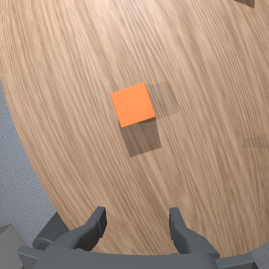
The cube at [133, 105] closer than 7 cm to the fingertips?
no
